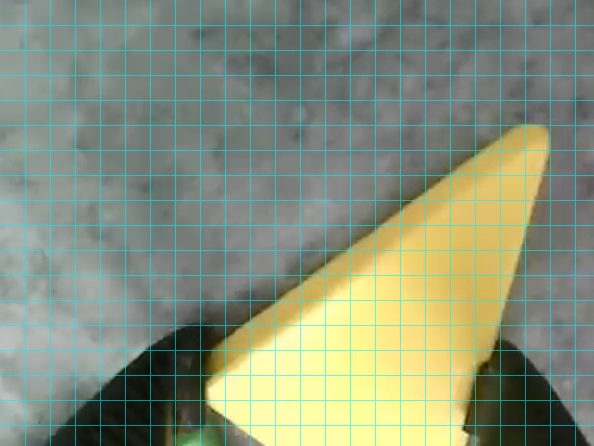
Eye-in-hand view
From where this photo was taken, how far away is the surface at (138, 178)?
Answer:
4.1 inches
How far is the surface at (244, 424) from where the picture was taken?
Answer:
4.6 inches
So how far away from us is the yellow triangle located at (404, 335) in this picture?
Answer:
4.3 inches
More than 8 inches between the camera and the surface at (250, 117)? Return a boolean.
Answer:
False
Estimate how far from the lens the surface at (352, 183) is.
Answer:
4.1 inches
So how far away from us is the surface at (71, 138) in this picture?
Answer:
4.0 inches
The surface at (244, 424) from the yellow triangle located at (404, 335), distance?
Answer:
1.3 inches
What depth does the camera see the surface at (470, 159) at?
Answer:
4.0 inches
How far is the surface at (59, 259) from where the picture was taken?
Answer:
4.4 inches
